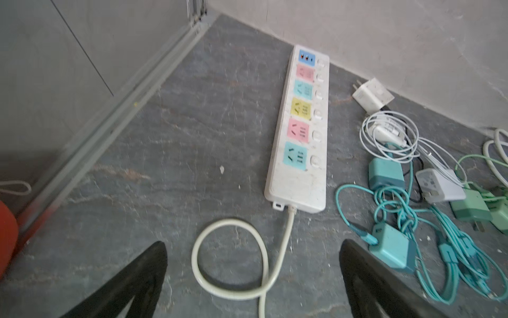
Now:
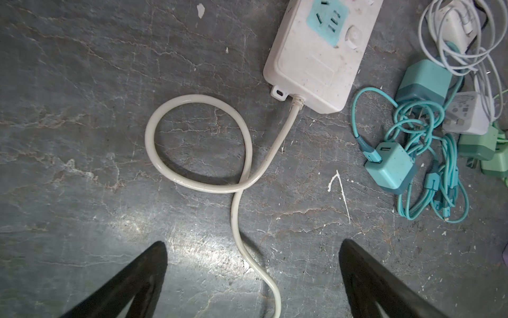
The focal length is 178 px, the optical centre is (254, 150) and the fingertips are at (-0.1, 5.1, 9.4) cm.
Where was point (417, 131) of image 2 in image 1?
[399, 209]
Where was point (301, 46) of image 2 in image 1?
[283, 176]
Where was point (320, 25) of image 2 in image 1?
[291, 161]
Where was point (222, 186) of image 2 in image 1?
[248, 291]
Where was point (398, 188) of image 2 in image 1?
[407, 267]
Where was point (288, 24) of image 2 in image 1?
[273, 166]
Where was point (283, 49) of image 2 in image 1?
[273, 180]
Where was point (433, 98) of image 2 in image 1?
[395, 183]
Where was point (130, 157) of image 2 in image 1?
[179, 277]
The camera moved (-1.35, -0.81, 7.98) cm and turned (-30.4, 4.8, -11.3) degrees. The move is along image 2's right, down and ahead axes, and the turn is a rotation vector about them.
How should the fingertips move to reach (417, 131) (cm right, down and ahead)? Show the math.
Same point in image 1: (399, 209)
Lens distortion: small
With the camera's turn undone = (399, 209) rotated by (30.4, -4.8, 11.3) degrees = (364, 135)
Shift in x = 364 − 417 = -53 px
Pixels from centre = 364 − 254 = 110 px
Depth = (focal length × move right − pixels from centre × move ahead) / shift = (178 × (-1.35) − 110 × 7.98) / (-53) = (-240.3 − 877.8) / (-53) = -1118.1 / (-53) = 21.1 cm
Right of the camera ≈ 19.4 cm
Down from the camera ≈ -2.1 cm
Offset = (right, down, depth) − fingertips = (19.4, -2.1, 21.1) − (-0.1, 5.1, 9.4) = (19.5, -7.2, 11.7) cm
Between the fingers? no
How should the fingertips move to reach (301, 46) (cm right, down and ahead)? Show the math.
Same point in image 1: (283, 176)
Lens distortion: small, but non-square pixels can throw off triangulation
Depth ≈ 15.1 cm
Right of the camera ≈ 4.0 cm
Down from the camera ≈ -8.3 cm
Offset = (right, down, depth) − fingertips = (4.0, -8.3, 15.1) − (-0.1, 5.1, 9.4) = (4.1, -13.4, 5.7) cm
Between the fingers? no
